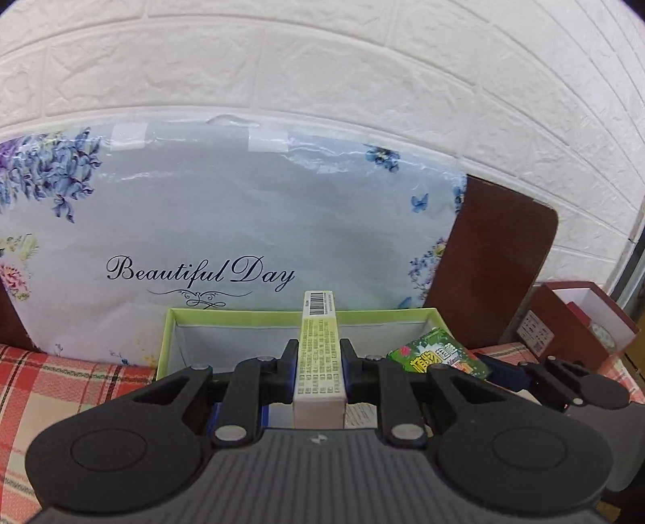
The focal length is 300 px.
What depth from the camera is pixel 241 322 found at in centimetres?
27.3

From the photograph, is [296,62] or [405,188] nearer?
[296,62]

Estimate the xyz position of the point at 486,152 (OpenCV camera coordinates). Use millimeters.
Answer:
(179, -128, 264)

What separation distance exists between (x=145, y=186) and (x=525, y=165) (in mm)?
395

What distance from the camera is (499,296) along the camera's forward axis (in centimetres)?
36.4

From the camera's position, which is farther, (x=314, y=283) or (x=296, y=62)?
(x=314, y=283)

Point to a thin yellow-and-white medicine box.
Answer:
(319, 323)

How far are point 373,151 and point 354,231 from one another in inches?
2.82

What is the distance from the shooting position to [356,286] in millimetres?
293

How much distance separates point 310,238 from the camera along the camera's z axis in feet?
0.825

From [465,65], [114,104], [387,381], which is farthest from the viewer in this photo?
[465,65]

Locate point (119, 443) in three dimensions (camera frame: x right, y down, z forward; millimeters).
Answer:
(-44, 38, 47)

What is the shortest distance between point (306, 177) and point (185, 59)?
138 mm

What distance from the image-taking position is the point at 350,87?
20.9 centimetres

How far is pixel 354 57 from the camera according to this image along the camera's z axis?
194 millimetres

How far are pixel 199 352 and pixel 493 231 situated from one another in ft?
1.137

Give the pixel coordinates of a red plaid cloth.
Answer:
[61, 383]

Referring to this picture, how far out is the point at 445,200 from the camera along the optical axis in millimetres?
261

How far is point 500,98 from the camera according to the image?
230mm

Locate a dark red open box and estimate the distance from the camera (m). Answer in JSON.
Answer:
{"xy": [573, 323], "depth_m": 0.334}

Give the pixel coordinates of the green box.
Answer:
[437,355]
